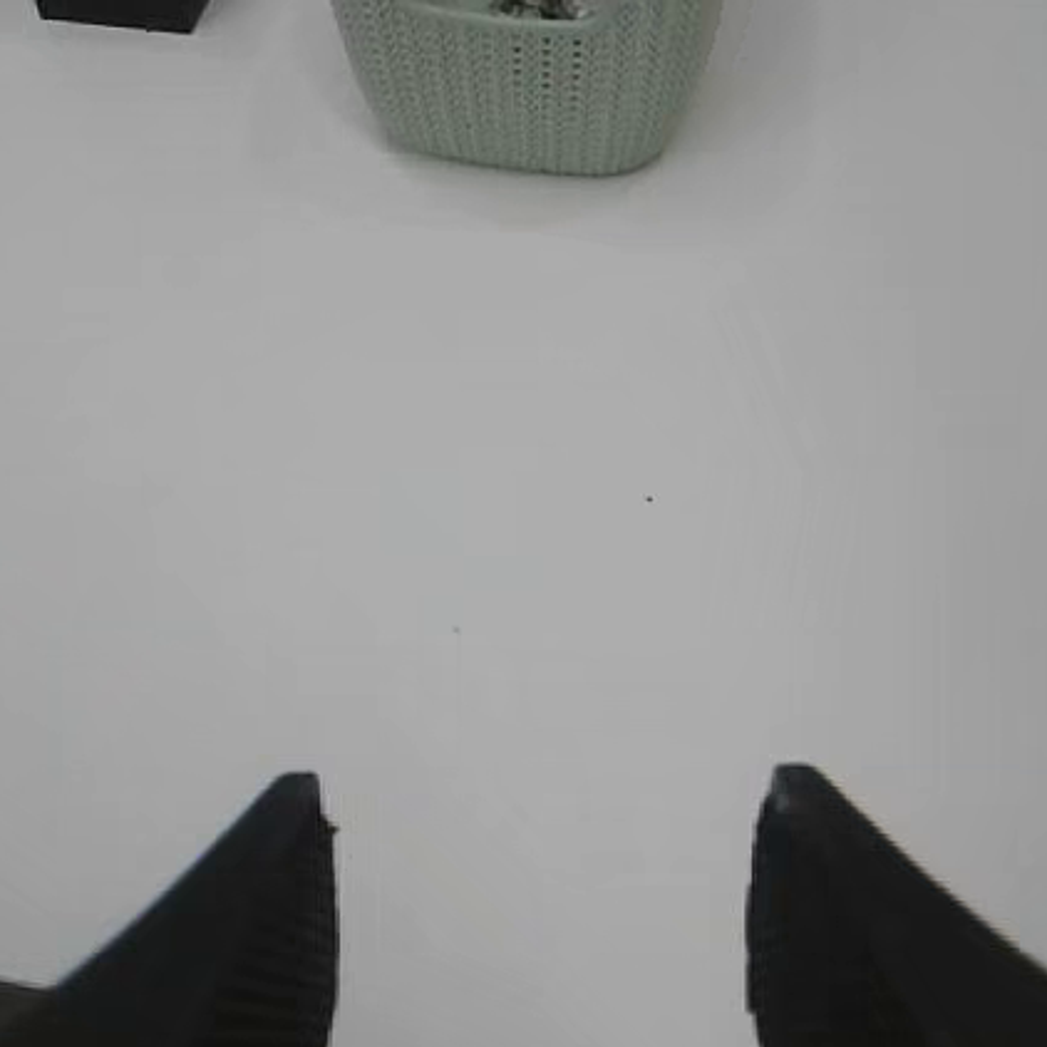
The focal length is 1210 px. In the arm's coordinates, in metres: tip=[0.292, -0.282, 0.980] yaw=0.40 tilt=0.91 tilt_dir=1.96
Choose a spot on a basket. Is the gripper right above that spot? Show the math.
Basket: pixel (524, 98)
Where the gripper would land: (513, 1042)
Error right in the picture ≈ 0.005 m
Error up in the picture ≈ 0.318 m
Picture right, in the arm's axes = (cos(yaw), sin(yaw)) = (cos(0.40), sin(0.40)) = (0.921, 0.389)
Picture up, in the arm's axes = (-sin(yaw), cos(yaw)) = (-0.389, 0.921)
Move = error right × picture right + error up × picture up = 0.005 × (0.921, 0.389) + 0.318 × (-0.389, 0.921) = (-0.119, 0.295) m
Goal = tip + move = (0.292, -0.282) + (-0.119, 0.295) = (0.173, 0.013) m
Length of the move = √((-0.119)² + 0.295²) = 0.318 m
Lined up (within 0.02 m)? 0.318 ≥ 0.02, so no
